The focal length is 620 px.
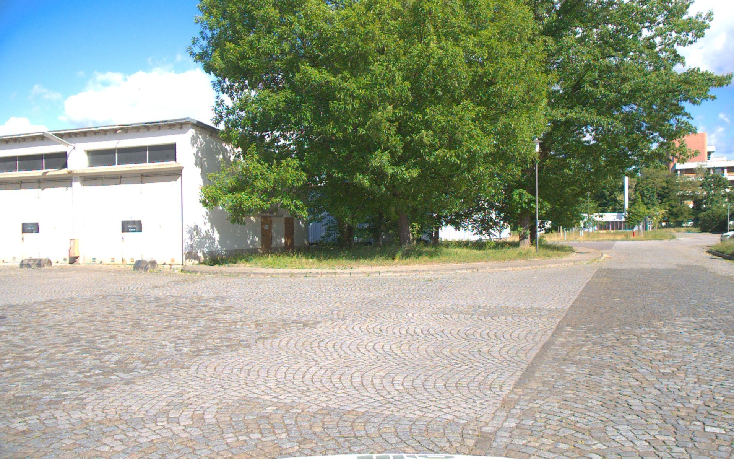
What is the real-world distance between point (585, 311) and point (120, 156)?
25049 millimetres

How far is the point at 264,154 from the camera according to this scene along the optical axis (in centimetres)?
2457

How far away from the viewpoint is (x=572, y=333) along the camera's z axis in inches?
341

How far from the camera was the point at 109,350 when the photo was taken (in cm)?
787

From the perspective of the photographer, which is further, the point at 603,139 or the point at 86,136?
the point at 603,139

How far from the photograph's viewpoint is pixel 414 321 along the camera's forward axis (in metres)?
10.1

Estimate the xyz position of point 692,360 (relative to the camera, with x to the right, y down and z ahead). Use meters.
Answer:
(3.50, 1.40, 6.76)

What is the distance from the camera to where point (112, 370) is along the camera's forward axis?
6.91m

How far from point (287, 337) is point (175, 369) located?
215 centimetres

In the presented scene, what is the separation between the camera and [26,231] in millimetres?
28532

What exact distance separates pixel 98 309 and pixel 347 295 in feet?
17.3

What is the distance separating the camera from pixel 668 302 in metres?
11.9

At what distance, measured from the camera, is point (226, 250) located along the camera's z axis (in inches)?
1060

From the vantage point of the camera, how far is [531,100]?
77.6ft

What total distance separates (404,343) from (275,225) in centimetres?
2318

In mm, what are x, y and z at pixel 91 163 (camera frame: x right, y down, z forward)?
(-12342, -2607, 27105)

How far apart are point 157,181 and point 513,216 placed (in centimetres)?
2130

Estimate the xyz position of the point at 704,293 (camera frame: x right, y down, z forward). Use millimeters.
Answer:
(7220, 1403, 13427)

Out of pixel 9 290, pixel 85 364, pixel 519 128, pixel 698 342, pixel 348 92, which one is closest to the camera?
pixel 85 364

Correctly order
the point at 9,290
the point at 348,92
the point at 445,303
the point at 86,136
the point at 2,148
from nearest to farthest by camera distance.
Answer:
1. the point at 445,303
2. the point at 9,290
3. the point at 348,92
4. the point at 86,136
5. the point at 2,148

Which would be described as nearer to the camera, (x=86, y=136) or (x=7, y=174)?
(x=86, y=136)

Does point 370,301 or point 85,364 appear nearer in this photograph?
point 85,364

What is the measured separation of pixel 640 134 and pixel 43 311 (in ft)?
99.4
